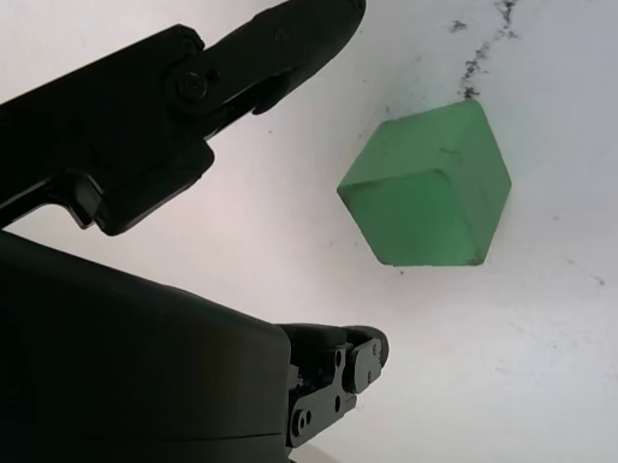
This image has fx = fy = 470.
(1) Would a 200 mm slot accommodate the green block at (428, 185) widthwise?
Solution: Yes.
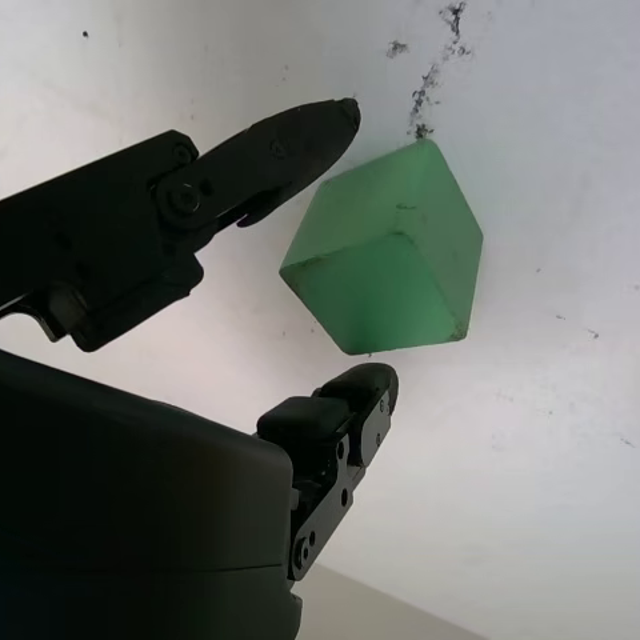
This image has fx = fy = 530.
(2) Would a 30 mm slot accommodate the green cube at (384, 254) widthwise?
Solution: No.
